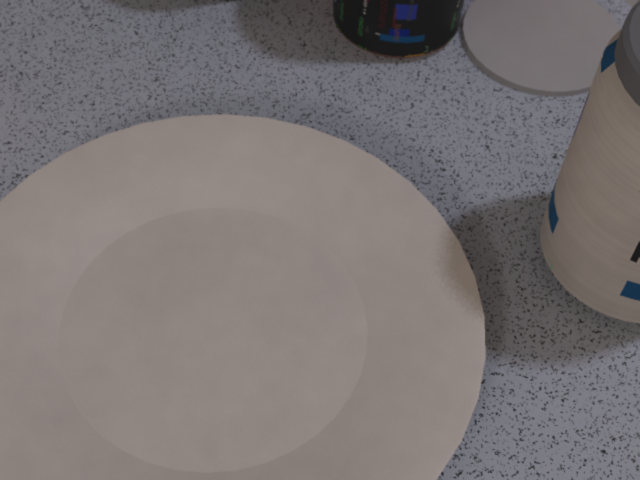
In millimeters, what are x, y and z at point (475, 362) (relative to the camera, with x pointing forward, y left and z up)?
(419, -67, -52)

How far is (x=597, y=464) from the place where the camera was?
41.1cm

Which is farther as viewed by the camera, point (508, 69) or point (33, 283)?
point (508, 69)

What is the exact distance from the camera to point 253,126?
0.496 m

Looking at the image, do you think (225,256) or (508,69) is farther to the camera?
(508,69)

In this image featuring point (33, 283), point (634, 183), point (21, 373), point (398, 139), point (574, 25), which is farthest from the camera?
point (574, 25)

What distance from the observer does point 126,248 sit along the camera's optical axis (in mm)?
462

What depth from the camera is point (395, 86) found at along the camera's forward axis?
54.0 cm

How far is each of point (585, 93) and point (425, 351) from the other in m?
0.201

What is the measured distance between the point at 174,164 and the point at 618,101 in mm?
216

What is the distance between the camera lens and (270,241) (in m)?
0.468

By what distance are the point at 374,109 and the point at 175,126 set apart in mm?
109

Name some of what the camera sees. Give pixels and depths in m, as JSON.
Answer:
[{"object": "coaster", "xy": [539, 43], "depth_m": 0.560}]

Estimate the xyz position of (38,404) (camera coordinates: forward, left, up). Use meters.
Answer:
(0.408, 0.117, -0.068)

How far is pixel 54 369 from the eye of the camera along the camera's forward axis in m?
0.421

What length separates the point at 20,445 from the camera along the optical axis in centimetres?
39.2

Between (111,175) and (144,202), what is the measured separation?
2.1 cm

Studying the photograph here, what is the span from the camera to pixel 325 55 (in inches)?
21.74
